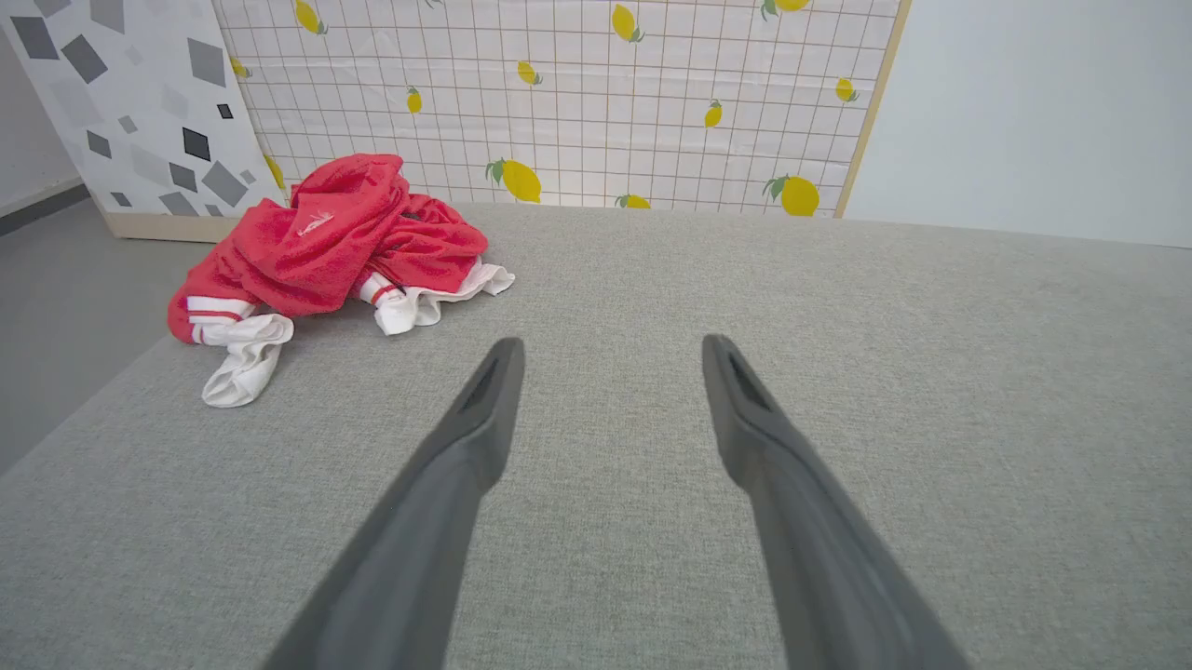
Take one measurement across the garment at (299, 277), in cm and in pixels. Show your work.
Physical size ≈ 20.4 cm
Edge pixels: (173, 333), (453, 210)
Apparent size = √((453 − 173)² + (333 − 210)²) = 306 px
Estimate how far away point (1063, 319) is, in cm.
30.6
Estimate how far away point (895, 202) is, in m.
1.11
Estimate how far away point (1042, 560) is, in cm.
17.8
